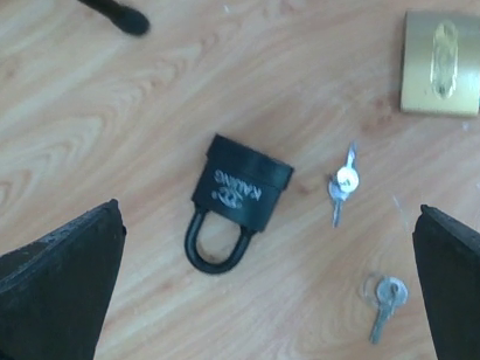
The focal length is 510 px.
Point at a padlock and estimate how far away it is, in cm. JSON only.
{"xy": [444, 35], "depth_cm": 32.8}
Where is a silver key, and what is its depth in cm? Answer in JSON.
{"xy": [392, 292], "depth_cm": 33.1}
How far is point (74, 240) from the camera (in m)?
0.111
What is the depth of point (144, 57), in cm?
36.5
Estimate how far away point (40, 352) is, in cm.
9.5
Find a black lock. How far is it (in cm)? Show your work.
Location: (244, 179)
Endpoints: (193, 195), (264, 226)
Size in the image = sqrt((264 - 193)^2 + (226 - 195)^2) = 77 px
Actual size: about 5.1 cm
Depth = focal length * actual size / size in the image = 510 * 5.1 / 77 = 33.8 cm
